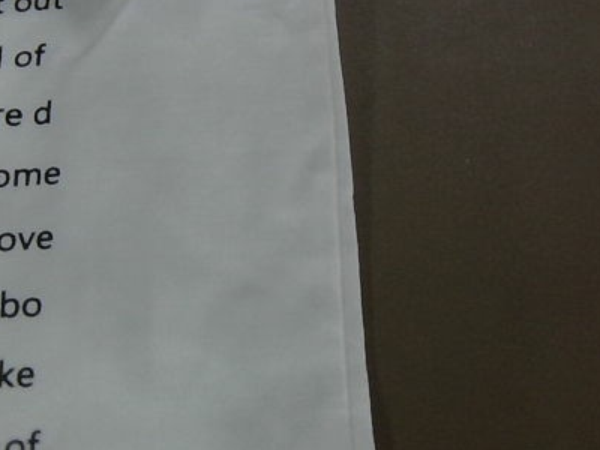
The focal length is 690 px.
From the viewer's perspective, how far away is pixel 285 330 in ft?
0.749

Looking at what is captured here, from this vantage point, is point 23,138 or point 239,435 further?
point 23,138

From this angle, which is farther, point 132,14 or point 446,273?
point 132,14

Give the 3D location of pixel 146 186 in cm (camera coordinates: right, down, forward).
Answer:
(-5.3, -1.3, 24.0)

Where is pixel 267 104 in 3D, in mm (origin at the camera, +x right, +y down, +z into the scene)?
(-11, -42, 242)

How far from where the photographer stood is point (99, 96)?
0.247 meters

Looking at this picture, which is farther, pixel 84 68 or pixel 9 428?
pixel 84 68

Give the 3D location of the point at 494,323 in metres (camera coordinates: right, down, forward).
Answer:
(0.062, 0.031, 0.224)

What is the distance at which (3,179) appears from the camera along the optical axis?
244 mm

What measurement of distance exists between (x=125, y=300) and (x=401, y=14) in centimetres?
13.9

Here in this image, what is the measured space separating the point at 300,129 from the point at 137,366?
3.78 inches

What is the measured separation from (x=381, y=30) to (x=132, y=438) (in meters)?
0.162

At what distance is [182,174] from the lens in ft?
0.787

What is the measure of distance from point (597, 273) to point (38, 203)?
189 millimetres

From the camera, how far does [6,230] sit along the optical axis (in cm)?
24.1

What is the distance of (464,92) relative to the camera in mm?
239

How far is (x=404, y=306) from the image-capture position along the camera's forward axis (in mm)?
227

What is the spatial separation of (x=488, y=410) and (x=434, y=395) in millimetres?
17

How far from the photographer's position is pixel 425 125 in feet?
0.780

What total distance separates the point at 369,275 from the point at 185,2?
0.397 feet

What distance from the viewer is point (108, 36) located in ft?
0.827
